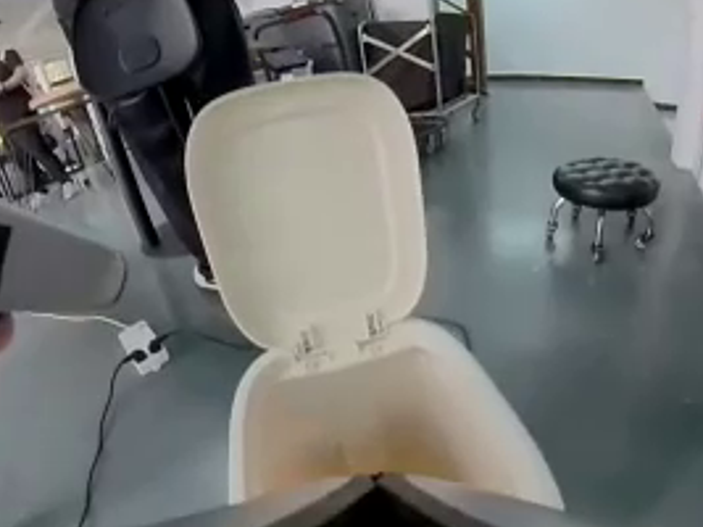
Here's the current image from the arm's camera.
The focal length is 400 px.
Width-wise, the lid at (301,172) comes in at 0.18 meters.
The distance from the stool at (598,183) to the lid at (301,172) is 1.04 meters.
